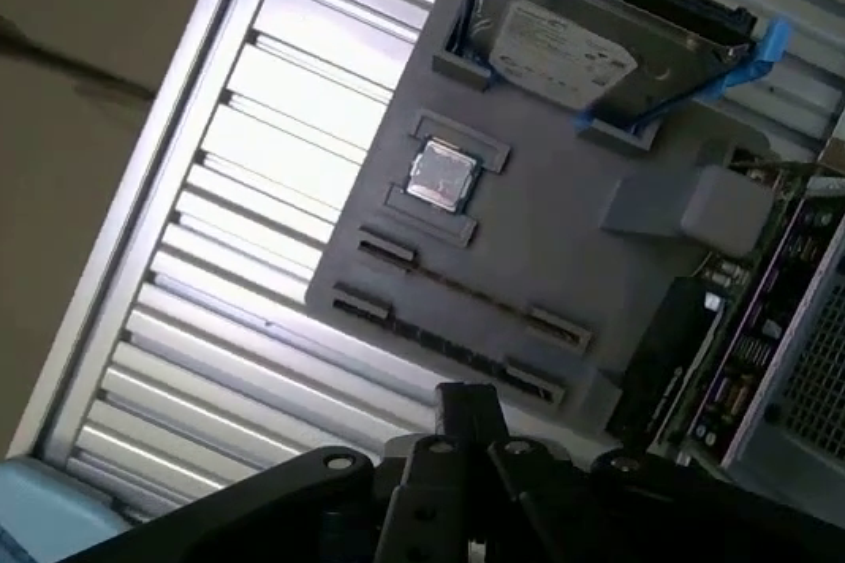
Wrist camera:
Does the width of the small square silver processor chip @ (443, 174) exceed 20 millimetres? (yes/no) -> yes
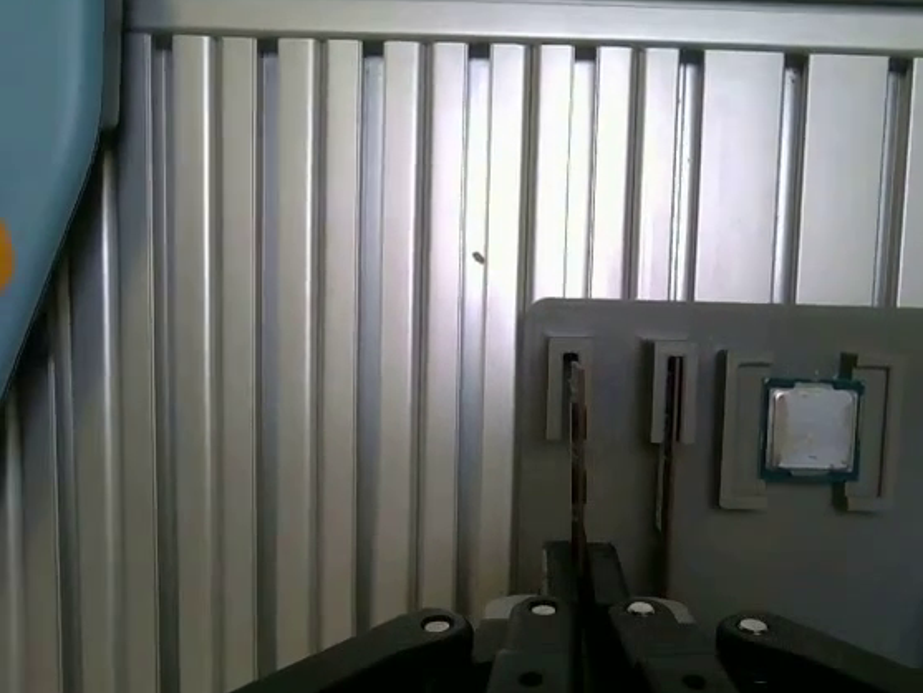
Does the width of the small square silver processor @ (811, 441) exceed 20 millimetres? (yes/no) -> yes
